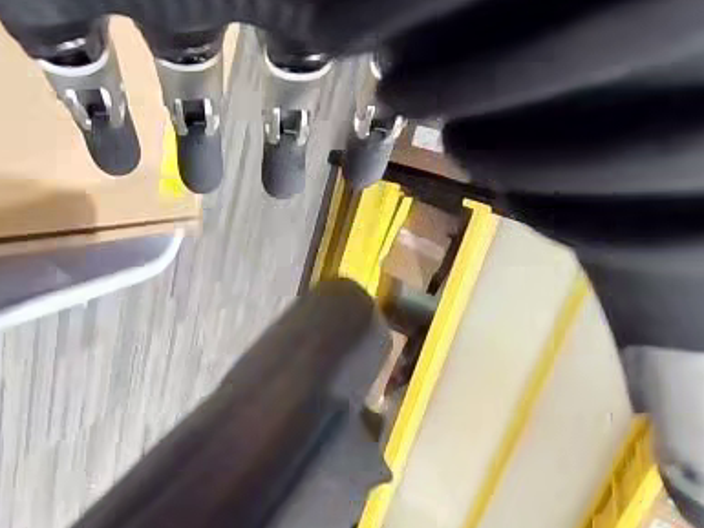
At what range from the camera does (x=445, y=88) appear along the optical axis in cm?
6.9

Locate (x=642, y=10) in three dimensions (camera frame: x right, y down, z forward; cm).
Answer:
(2.5, -2.2, 5.5)

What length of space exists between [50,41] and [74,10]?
1.6 cm

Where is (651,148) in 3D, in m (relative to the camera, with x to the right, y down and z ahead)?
(0.030, -0.012, 0.064)

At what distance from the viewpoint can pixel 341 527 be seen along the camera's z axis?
0.109 metres

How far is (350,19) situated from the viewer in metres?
0.066

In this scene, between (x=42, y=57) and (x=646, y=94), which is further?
(x=42, y=57)

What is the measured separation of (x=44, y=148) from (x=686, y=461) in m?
0.298

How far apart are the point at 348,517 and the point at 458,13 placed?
9.2 cm

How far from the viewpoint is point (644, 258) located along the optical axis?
0.073 m

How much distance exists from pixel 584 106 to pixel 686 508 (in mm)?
96

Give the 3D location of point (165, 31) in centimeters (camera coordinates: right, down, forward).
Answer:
(-3.2, -3.9, 9.6)

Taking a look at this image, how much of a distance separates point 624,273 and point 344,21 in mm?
47

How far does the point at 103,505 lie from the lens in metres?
0.083

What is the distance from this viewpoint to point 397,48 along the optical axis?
0.229ft

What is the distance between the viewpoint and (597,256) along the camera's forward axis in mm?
78

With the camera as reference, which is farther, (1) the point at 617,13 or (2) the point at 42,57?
(2) the point at 42,57

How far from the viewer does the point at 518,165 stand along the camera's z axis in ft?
0.243

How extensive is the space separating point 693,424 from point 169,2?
0.357 feet

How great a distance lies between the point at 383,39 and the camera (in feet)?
0.222
